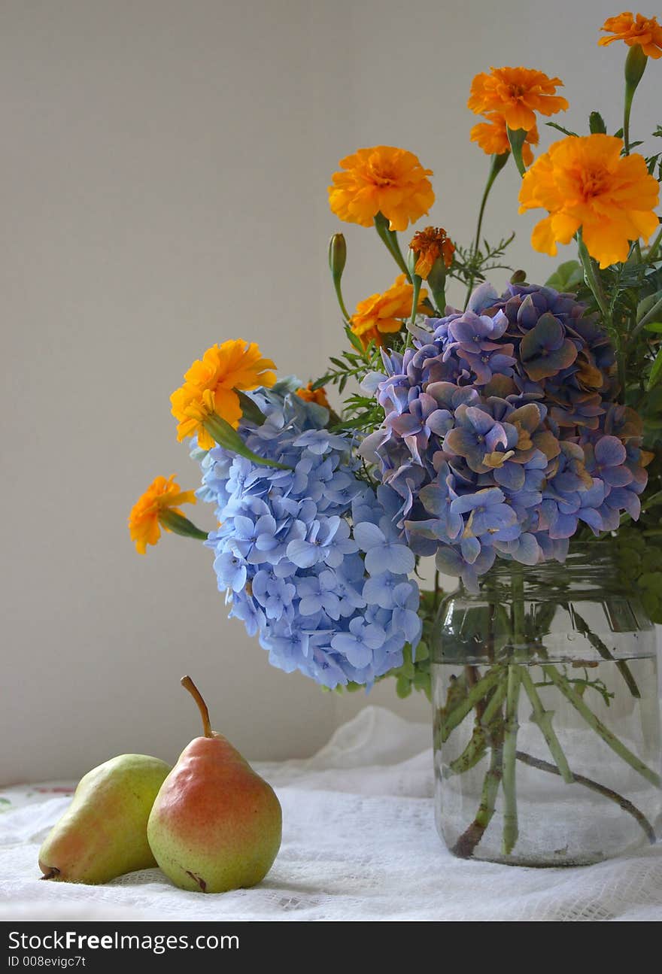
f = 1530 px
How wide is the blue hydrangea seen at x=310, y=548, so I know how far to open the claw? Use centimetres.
About 10.2 cm across.
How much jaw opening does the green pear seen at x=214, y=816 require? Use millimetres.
I'd say 71 mm.
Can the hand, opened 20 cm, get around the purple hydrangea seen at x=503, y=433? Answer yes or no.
Yes
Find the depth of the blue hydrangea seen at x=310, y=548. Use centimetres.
Maybe 78.7 cm.
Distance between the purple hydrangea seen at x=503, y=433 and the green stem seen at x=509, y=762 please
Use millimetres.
Estimated: 197 mm.
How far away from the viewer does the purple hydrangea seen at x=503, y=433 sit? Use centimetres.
73.3 cm from the camera.
